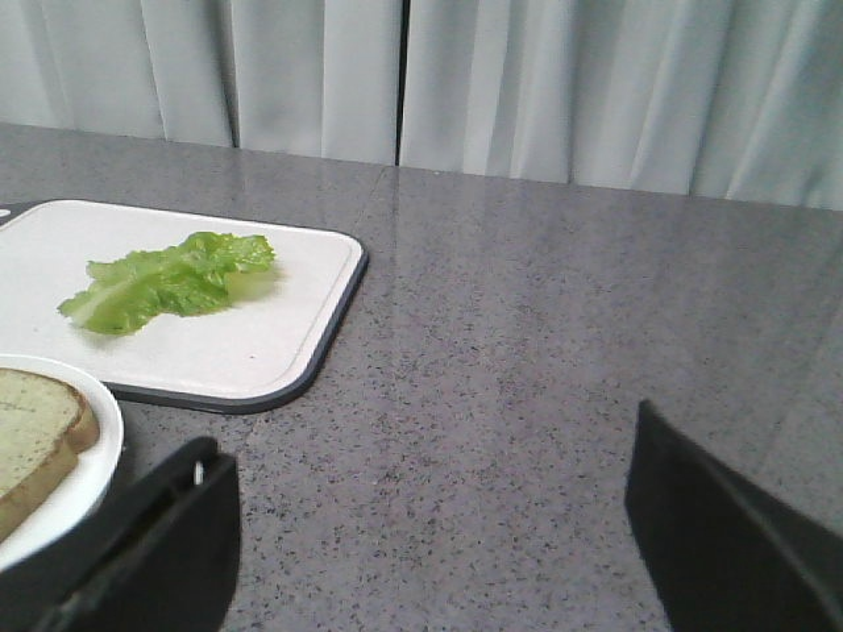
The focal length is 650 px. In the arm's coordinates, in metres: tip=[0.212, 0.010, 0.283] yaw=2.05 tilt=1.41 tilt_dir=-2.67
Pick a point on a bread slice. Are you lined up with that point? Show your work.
Bread slice: at (48, 424)
Where the gripper would land if it went straight down: below the image
Offset right in the image ~ -0.189 m
Offset up in the image ~ 0.172 m
Image right, in the arm's axes = (cos(yaw), sin(yaw)) = (cos(2.05), sin(2.05)) = (-0.461, 0.887)
Image up, in the arm's axes = (-sin(yaw), cos(yaw)) = (-0.887, -0.461)
Move = offset right * image right + offset up * image up = -0.189 * (-0.461, 0.887) + 0.172 * (-0.887, -0.461) = (-0.065, -0.247) m
New position = tip + move = (0.212, 0.010) + (-0.065, -0.247) = (0.147, -0.237) m
Distance to move = sqrt((-0.065)**2 + (-0.247)**2) = 0.255 m
Lined up (within 0.02 m)? 0.255 >= 0.02, so no
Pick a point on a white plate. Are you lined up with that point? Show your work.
White plate: at (81, 493)
Where the gripper would land if it went straight down: below the image
Offset right in the image ~ -0.164 m
Offset up in the image ~ 0.143 m
Image right, in the arm's axes = (cos(yaw), sin(yaw)) = (cos(2.05), sin(2.05)) = (-0.461, 0.887)
Image up, in the arm's axes = (-sin(yaw), cos(yaw)) = (-0.887, -0.461)
Move = offset right * image right + offset up * image up = -0.164 * (-0.461, 0.887) + 0.143 * (-0.887, -0.461) = (-0.051, -0.211) m
New position = tip + move = (0.212, 0.010) + (-0.051, -0.211) = (0.161, -0.201) m
Distance to move = sqrt((-0.051)**2 + (-0.211)**2) = 0.217 m
Lined up (within 0.02 m)? 0.217 >= 0.02, so no
